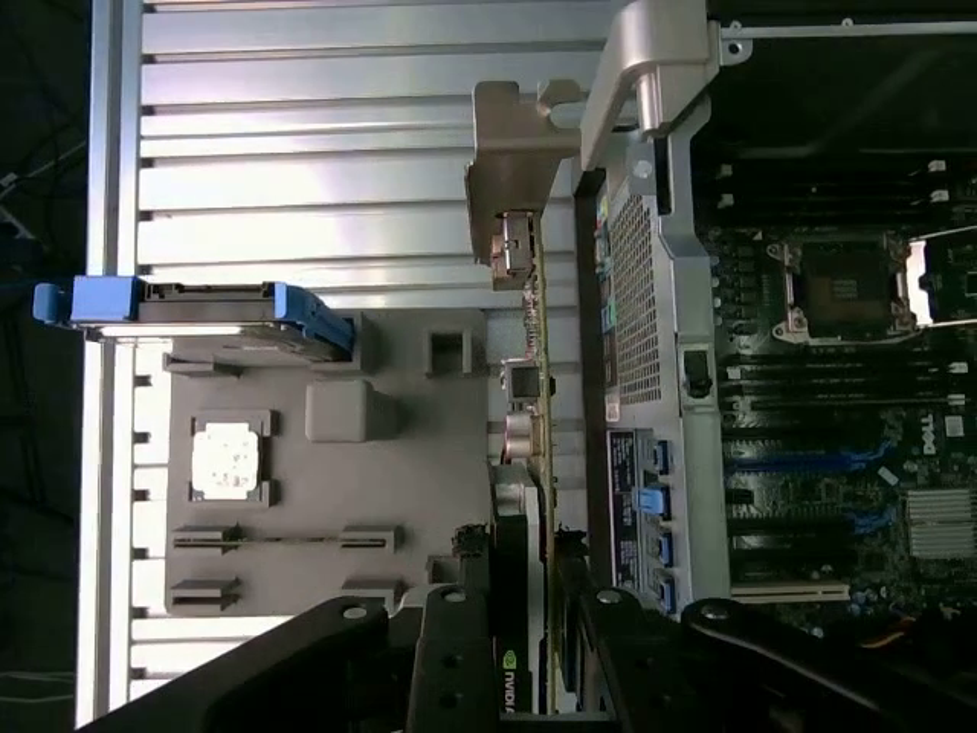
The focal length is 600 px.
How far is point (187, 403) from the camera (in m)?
0.410
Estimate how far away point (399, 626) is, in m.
0.104
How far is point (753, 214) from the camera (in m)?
0.408
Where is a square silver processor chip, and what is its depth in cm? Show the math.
Pixel: (225, 461)
Edge pixels: (225, 423), (225, 500)
Apparent size = 500 - 423 = 77 px
Real size ≈ 5.0 cm
Distance = focal length * real size / apparent size = 600 * 5.0 / 77 = 39.0 cm
